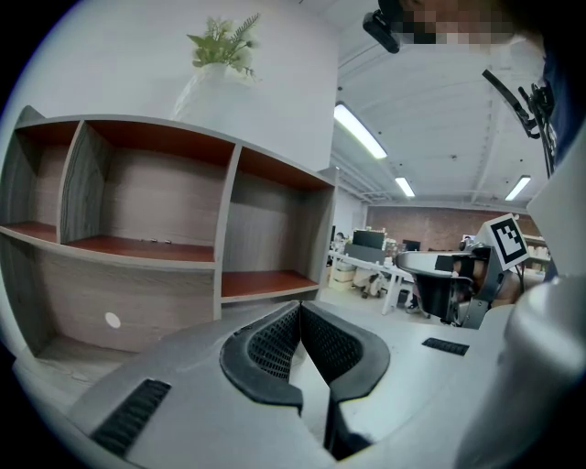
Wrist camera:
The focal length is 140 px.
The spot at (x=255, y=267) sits 15.1 in from the camera.
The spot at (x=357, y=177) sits 133.1 in from the camera.
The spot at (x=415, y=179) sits 109.4 in from the camera.
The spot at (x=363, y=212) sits 193.0 in from the camera.
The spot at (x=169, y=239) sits 10.0 in from the camera.
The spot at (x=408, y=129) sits 57.5 in from the camera.
